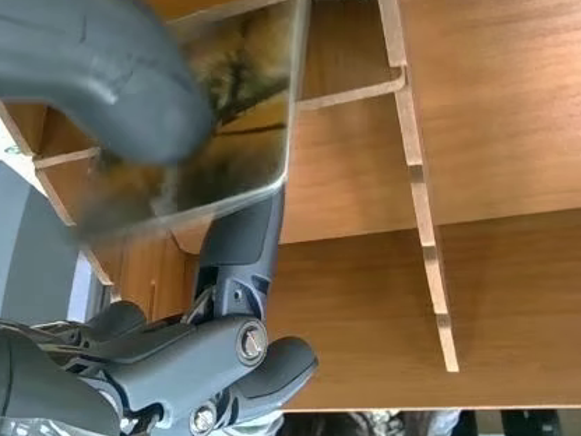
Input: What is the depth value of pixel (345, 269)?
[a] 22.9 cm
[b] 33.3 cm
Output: a
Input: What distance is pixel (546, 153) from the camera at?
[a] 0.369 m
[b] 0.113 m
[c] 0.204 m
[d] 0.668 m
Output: c
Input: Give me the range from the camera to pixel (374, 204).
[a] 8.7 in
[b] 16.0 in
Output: a
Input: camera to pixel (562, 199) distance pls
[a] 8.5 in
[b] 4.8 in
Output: a
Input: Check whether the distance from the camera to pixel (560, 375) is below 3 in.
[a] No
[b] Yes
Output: a
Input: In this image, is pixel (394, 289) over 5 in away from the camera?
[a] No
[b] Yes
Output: b
